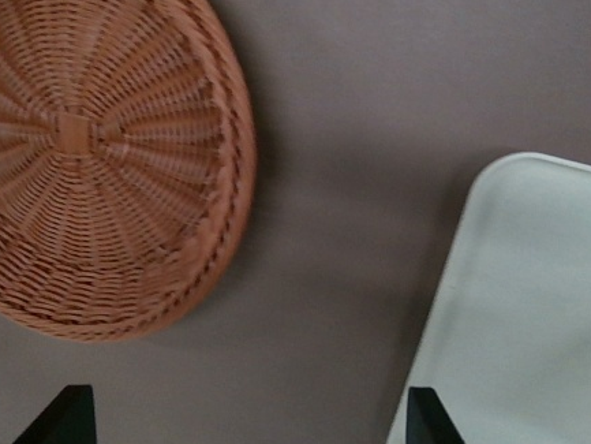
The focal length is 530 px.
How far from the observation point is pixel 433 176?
0.348 m

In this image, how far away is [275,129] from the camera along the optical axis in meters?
0.364

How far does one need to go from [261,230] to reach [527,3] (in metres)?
0.223

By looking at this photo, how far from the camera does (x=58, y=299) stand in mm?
408

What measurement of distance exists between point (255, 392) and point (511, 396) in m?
0.194

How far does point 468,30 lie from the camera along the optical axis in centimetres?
31.9

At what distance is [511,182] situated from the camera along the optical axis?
336 mm

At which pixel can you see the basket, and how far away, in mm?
[59,119], 391 mm

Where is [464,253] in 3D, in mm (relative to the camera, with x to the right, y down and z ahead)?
(114, 21, 355)

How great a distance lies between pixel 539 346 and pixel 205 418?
0.890 ft

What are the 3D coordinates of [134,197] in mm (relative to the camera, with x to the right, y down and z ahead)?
(-119, -18, 392)

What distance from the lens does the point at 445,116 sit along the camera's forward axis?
1.102 feet

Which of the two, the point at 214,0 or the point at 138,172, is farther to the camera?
the point at 138,172

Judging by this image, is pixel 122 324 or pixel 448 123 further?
pixel 122 324

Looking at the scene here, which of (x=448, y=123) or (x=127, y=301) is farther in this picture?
(x=127, y=301)

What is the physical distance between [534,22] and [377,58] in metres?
0.093

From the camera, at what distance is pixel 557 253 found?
34.1cm

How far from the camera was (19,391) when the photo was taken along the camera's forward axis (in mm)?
492
